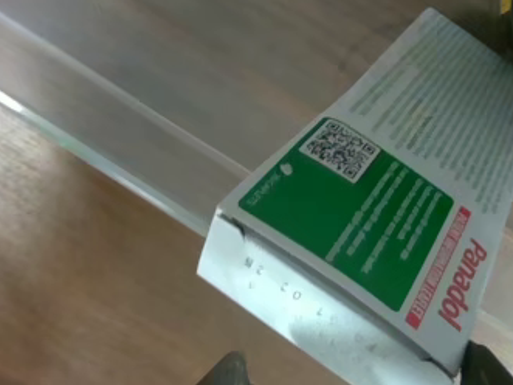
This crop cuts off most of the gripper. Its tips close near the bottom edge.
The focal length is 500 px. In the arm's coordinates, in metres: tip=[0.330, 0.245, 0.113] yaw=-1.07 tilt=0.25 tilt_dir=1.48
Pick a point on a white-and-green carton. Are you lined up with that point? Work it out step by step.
White-and-green carton: pixel (357, 235)
Going straight down, the gripper lands at: (335, 370)
Error right in the picture ≈ 0.002 m
Error up in the picture ≈ 0.025 m
Picture right, in the arm's axes = (cos(yaw), sin(yaw)) = (cos(-1.07), sin(-1.07)) = (0.480, -0.877)
Picture up, in the arm's axes = (-sin(yaw), cos(yaw)) = (0.877, 0.480)
Move = error right × picture right + error up × picture up = 0.002 × (0.480, -0.877) + 0.025 × (0.877, 0.480) = (0.023, 0.010) m
Target = tip + move = (0.330, 0.245) + (0.023, 0.010) = (0.353, 0.255) m
Length of the move = √(0.023² + 0.010²) = 0.025 m
Lined up (within 0.02 m)? 0.025 ≥ 0.02, so no
